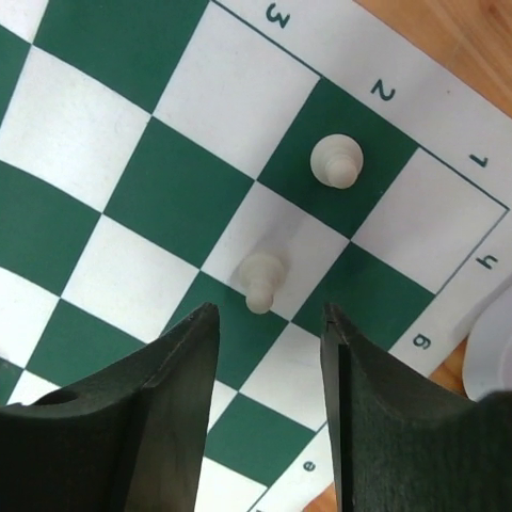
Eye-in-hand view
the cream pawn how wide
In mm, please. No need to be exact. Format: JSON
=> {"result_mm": 14}
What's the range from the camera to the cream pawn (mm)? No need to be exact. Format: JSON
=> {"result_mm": 157}
